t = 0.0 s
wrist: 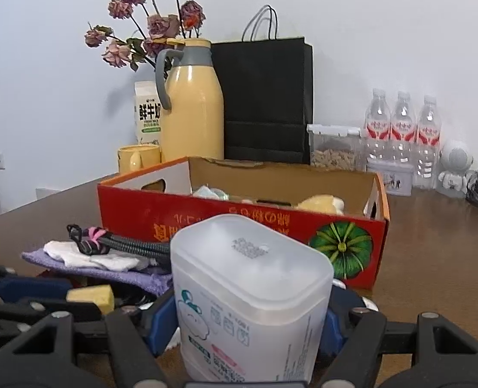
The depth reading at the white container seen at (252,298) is 90 millimeters.
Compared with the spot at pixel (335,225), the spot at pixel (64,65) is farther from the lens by 796 millimeters.
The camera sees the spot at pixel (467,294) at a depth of 250 millimeters.
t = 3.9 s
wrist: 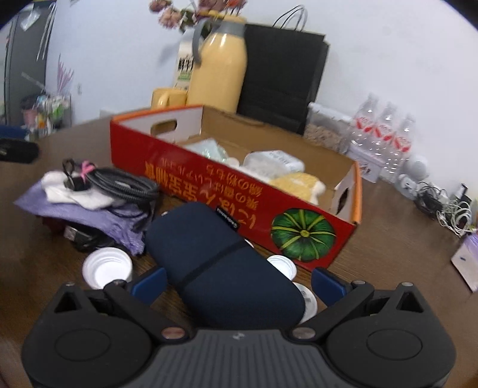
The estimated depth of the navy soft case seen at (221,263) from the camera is 153 millimeters.
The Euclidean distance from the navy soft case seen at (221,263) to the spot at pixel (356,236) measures 222 millimeters.
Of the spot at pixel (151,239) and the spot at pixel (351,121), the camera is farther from the spot at pixel (351,121).
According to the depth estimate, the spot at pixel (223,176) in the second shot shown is 203 millimeters from the camera.
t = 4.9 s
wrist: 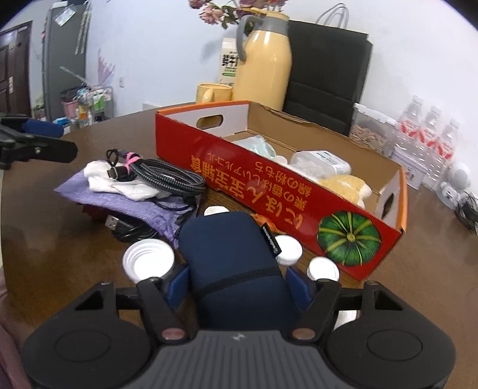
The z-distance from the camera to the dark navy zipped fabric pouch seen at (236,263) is 126 millimeters.
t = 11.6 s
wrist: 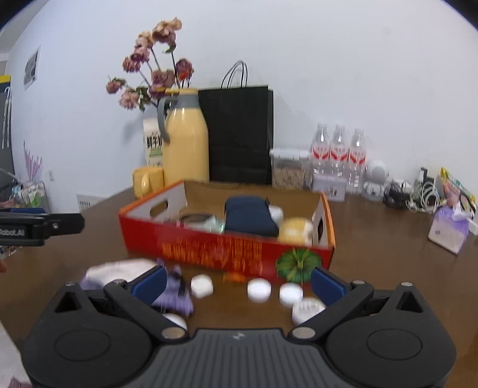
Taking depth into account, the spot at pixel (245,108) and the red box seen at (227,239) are 493 millimeters apart.
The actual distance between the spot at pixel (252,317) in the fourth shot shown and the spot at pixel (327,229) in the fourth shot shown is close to 161 millimeters.
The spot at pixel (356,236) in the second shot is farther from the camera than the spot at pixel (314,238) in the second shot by 97 millimeters.
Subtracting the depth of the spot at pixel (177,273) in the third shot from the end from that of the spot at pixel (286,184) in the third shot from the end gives 84 millimeters.
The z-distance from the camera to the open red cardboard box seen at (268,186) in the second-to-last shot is 207 millimeters.
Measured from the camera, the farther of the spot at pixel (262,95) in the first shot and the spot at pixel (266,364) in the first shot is the spot at pixel (262,95) in the first shot.
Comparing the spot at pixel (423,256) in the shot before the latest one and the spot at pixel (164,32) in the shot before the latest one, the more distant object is the spot at pixel (164,32) in the shot before the latest one.
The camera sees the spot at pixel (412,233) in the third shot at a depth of 272 millimeters.
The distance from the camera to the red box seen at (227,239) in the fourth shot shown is 277 millimeters.
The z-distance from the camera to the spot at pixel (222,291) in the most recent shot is 276 millimeters.
